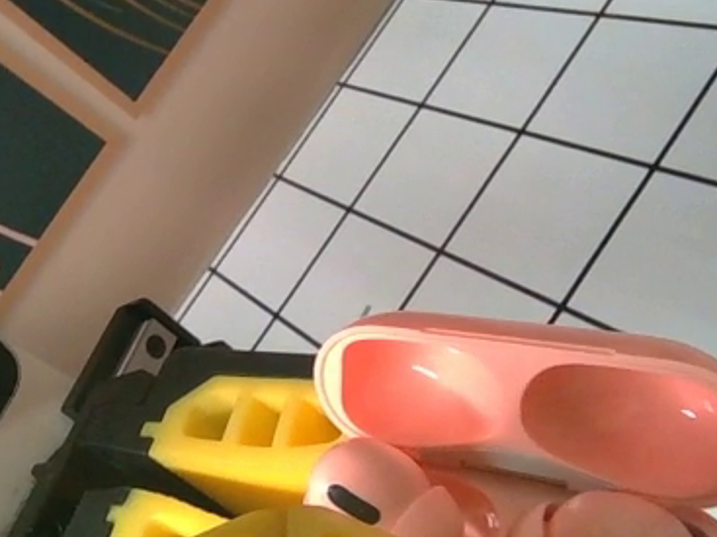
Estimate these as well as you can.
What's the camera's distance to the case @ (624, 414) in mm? 107
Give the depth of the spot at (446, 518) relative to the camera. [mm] 104
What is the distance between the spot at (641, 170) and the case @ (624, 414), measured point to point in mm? 402
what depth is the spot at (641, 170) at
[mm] 479
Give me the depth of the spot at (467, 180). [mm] 552
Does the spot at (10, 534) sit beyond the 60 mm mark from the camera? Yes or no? Yes
